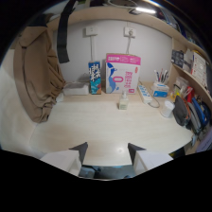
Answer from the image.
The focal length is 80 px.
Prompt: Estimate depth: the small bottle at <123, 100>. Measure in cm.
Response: 43.0cm

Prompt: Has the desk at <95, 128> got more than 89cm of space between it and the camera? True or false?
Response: False

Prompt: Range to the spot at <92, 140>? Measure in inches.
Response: 12.9in

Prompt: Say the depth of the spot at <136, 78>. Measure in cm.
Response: 50.6cm

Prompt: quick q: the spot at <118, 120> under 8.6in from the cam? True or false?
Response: False

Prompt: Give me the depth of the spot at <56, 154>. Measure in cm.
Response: 7.4cm

